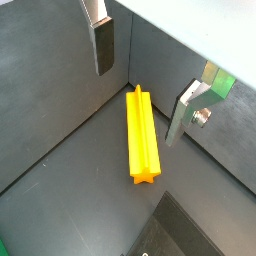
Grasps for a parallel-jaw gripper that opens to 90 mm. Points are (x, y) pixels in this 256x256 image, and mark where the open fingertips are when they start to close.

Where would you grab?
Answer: [[122, 132], [158, 131]]

